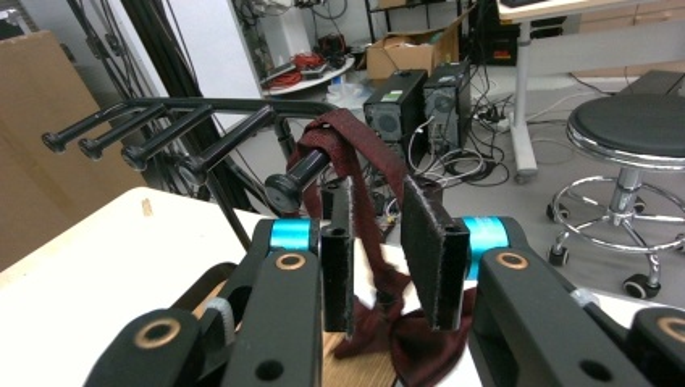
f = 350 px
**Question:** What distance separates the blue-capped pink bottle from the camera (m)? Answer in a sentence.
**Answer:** I don't see the blue-capped pink bottle anywhere in the frame.

**Question:** How far from the camera would you say the dark red strap is (m)? Tell me briefly.
**Answer:** 0.126 meters, roughly.

